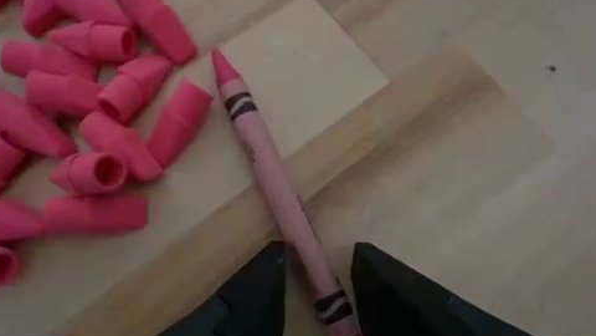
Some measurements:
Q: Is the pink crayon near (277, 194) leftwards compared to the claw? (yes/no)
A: Yes.
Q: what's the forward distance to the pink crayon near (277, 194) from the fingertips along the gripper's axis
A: Approx. 0.7 centimetres.
